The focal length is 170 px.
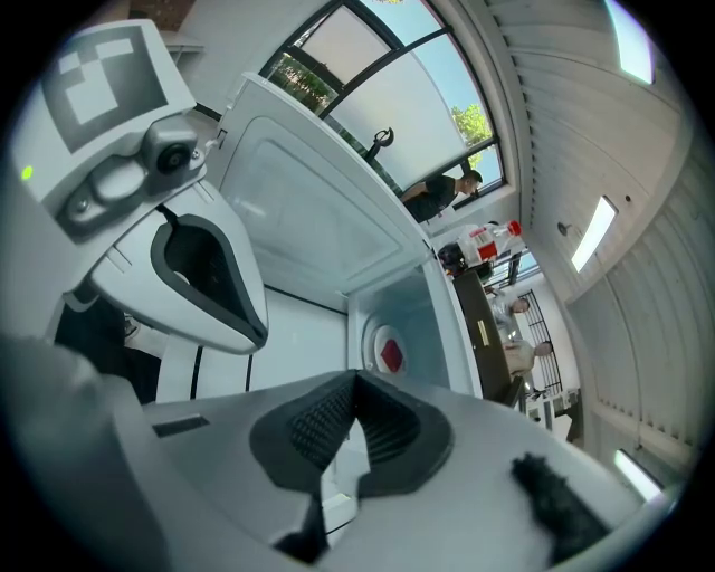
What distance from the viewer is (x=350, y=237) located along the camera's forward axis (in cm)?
26.1

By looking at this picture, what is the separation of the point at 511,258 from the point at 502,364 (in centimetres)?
516.2

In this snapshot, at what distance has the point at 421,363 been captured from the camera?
1.578ft

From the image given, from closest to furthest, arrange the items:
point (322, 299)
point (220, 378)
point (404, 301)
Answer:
point (220, 378)
point (322, 299)
point (404, 301)

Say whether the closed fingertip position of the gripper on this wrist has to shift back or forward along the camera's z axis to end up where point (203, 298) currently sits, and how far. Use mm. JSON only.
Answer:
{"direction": "back", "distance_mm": 37}

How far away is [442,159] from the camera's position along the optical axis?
2.066 metres

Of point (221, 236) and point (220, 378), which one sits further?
point (220, 378)

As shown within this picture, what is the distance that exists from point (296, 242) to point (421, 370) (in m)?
0.491

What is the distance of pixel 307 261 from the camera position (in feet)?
0.971

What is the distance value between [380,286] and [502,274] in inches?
200.17

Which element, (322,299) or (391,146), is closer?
(322,299)

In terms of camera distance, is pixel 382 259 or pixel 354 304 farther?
pixel 354 304

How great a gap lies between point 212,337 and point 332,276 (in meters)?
0.284

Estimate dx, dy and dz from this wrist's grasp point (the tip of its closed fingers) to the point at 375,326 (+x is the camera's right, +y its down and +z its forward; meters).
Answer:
(0.048, 0.050, 0.305)

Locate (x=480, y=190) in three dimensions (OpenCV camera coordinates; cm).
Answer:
(225.4, -176.3, 249.2)

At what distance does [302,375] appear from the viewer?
0.863ft

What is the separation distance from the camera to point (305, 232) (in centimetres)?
24.0

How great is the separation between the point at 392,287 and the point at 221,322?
1.211ft

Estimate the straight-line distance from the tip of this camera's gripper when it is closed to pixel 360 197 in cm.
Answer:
18.5

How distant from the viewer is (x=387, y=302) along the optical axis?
471 mm

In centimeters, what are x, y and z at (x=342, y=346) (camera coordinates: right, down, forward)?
(-3.9, 13.9, 36.6)

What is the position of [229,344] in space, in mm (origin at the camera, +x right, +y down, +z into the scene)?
(-72, 33, 77)

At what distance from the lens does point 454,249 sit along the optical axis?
0.277 metres

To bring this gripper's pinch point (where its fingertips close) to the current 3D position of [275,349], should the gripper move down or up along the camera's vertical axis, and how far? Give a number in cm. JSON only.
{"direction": "down", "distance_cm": 5.1}

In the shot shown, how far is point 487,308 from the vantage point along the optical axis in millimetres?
242

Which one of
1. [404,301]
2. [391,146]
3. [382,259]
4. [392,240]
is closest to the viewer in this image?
[392,240]

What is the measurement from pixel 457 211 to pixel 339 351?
11.386 ft
